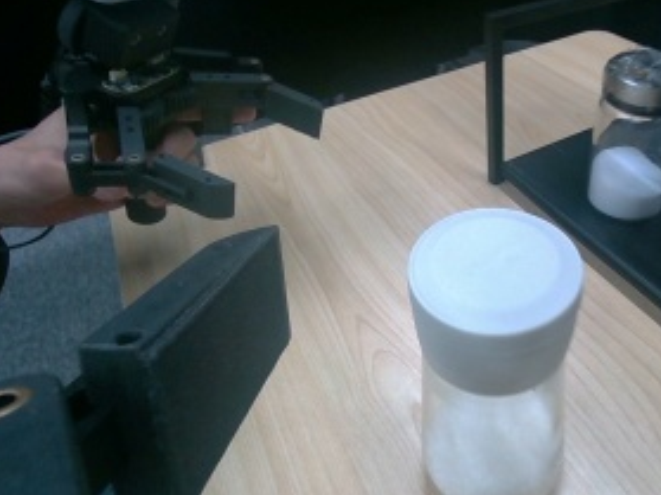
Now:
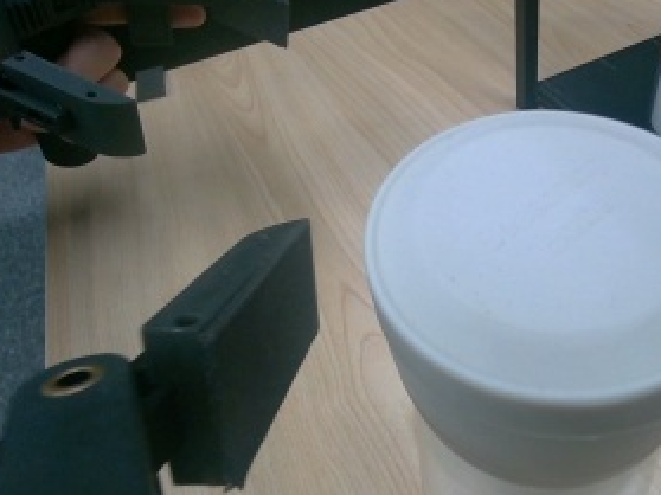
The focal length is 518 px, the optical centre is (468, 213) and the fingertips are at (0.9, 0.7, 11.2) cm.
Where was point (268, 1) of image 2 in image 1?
[308, 107]
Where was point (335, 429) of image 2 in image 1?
[356, 416]
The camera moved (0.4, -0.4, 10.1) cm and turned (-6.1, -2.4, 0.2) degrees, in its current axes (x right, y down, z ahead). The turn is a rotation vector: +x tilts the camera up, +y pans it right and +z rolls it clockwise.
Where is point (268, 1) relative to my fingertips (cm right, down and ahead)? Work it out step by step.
In image 1: (308, 107)
Lens distortion: small
Corrected for the turn = (308, 107) rotated by (6.1, 2.4, -0.2) degrees = (327, 50)
Parallax in x = 327 - 268 = 59 px
Pixels from centre = 327 - 468 = -141 px
Depth = (focal length × move right - pixels from centre × move ahead) / parallax = (518 × 0.4 - (-141) × 10.1) / 59 = (207.2 - (-1424.1)) / 59 = 1631.3 / 59 = 27.6 cm
Right of the camera = (x - centre x) × depth / focal length = (268 - 468) × 27.6 / 518 = -10.7 cm
Down from the camera = (y - centre y) × depth / focal length = (1 - 213) × 27.6 / 518 = -11.3 cm
Offset = (right, down, depth) - fingertips = (-10.7, -11.3, 27.6) - (0.9, 0.7, 11.2) = (-11.6, -12.0, 16.4) cm
Would closing now pinch that exact spot? no
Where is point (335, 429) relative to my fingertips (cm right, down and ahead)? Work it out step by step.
In image 1: (356, 416)
Lens distortion: small
Corrected for the turn = (356, 416) rotated by (6.1, 2.4, -0.2) degrees = (383, 354)
Parallax in y = 354 - 429 = -75 px
Pixels from centre = 354 - 213 = 141 px
Depth = (focal length × move down - pixels from centre × move ahead) / parallax = (518 × (-0.4) - 141 × 10.1) / (-75) = (-207.2 - 1424.1) / (-75) = -1631.3 / (-75) = 21.8 cm
Right of the camera = (x - centre x) × depth / focal length = (335 - 468) × 21.8 / 518 = -5.6 cm
Down from the camera = (y - centre y) × depth / focal length = (429 - 213) × 21.8 / 518 = 9.1 cm
Offset = (right, down, depth) - fingertips = (-5.6, 9.1, 21.8) - (0.9, 0.7, 11.2) = (-6.5, 8.4, 10.6) cm
Would closing now pinch that exact spot? no
